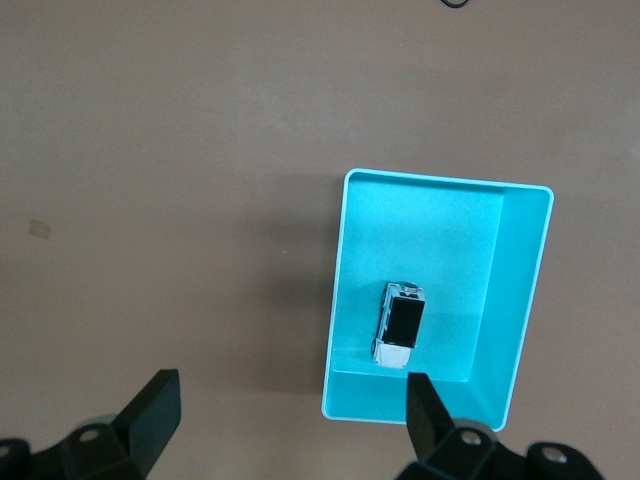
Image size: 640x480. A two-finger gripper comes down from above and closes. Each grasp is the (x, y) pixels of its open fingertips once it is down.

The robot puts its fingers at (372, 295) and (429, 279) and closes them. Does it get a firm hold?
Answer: No

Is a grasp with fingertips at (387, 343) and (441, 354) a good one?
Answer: No

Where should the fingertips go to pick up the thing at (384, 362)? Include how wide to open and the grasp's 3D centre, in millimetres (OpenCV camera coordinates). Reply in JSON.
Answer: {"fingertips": [[373, 320], [421, 324]], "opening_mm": 69, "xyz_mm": [107, 115, 552]}

